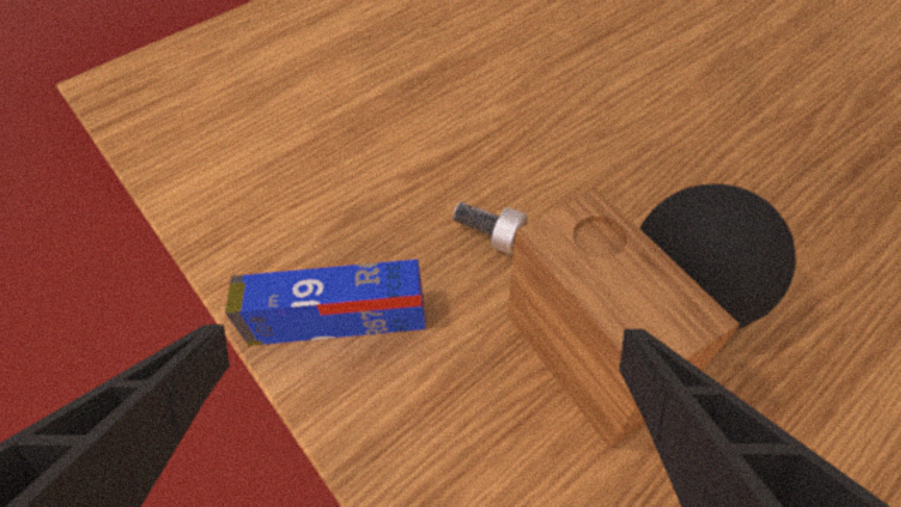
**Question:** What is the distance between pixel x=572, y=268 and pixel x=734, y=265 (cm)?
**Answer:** 6.7 centimeters

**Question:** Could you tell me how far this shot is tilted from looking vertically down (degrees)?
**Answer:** 36 degrees

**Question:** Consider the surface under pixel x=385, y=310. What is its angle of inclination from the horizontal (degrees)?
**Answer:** 90 degrees

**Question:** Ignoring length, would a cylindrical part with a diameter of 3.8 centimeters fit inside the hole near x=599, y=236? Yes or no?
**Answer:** no

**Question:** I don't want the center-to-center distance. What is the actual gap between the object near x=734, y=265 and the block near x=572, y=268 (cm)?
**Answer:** 0.8 centimeters

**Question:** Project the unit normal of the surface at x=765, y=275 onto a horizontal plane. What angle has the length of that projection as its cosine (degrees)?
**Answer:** 40 degrees

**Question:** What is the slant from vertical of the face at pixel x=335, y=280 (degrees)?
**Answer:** 90 degrees

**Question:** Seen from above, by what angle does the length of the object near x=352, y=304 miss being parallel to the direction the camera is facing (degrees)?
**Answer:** 88 degrees

